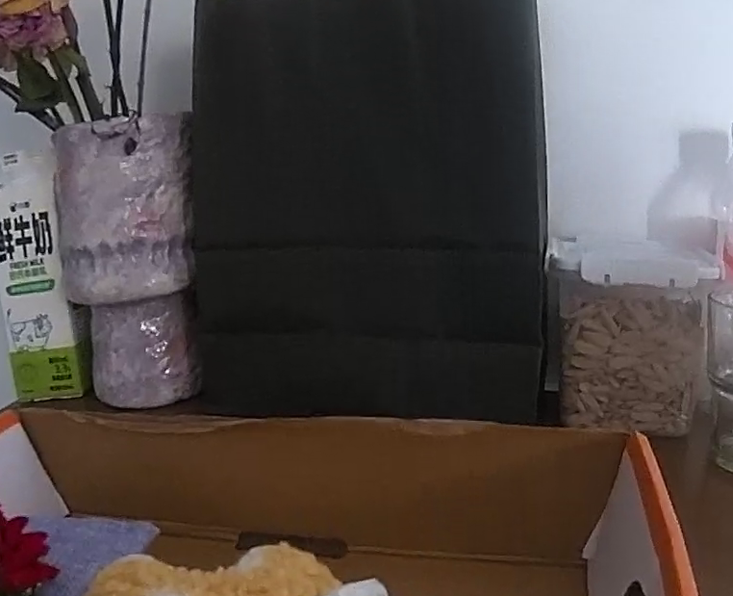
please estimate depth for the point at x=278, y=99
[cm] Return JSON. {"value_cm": 50.8}
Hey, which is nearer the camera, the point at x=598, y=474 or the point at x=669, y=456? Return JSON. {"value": "point at x=598, y=474"}
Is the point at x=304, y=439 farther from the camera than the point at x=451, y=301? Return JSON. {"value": false}
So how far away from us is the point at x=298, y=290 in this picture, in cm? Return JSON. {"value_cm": 52.2}
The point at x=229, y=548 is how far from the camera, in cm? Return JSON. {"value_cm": 34.7}
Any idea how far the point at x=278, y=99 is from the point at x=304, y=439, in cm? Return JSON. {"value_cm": 27.8}
